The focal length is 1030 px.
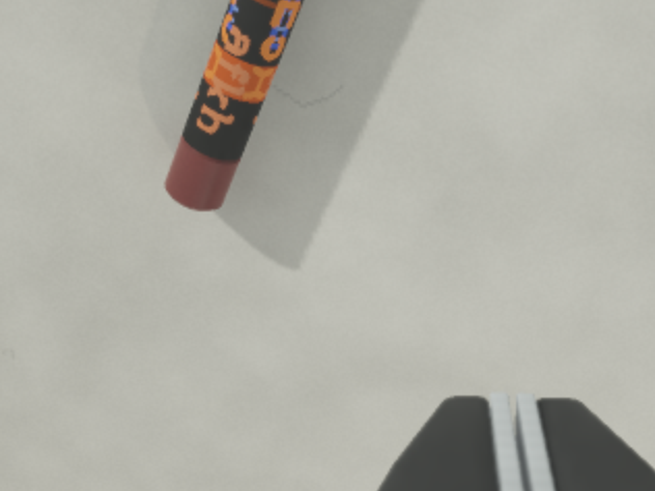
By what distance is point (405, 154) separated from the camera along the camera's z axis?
23.2 cm

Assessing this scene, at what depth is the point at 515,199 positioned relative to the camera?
0.769 feet

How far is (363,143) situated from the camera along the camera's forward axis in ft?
0.759

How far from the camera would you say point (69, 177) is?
24.3 cm

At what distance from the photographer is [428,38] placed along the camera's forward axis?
218 millimetres

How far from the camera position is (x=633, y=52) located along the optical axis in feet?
0.707

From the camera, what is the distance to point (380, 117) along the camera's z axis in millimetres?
228

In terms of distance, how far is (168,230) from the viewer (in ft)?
0.811

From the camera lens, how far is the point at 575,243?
0.782ft
